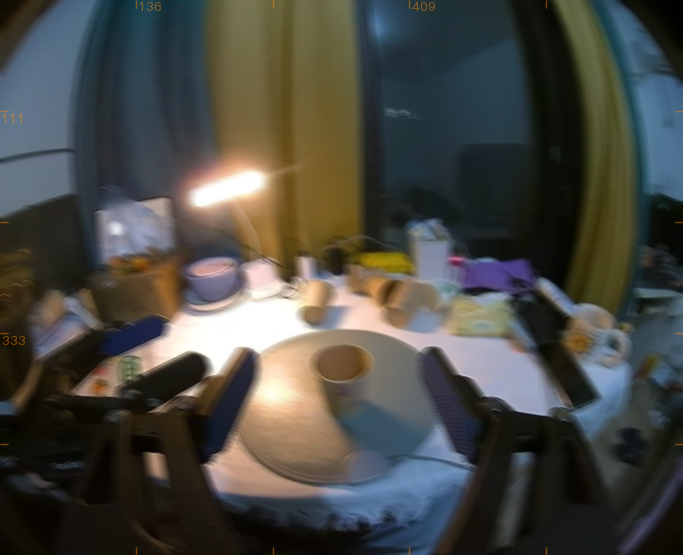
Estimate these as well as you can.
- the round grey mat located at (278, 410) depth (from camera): 337 mm
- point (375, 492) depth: 221 mm
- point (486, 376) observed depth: 357 mm
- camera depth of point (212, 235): 683 mm
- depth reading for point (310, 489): 226 mm
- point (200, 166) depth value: 568 mm
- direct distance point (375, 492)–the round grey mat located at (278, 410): 180 mm
